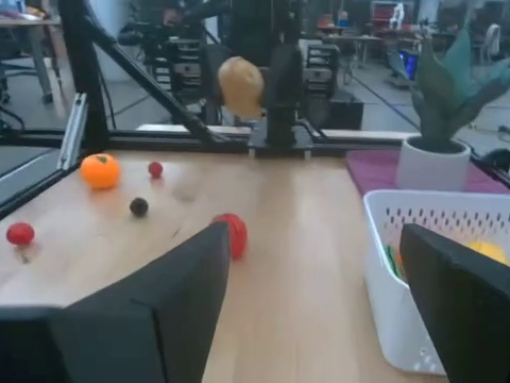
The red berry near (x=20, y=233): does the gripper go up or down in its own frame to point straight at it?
down
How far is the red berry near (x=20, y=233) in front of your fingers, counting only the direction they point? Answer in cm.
24.7
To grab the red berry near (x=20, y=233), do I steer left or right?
left
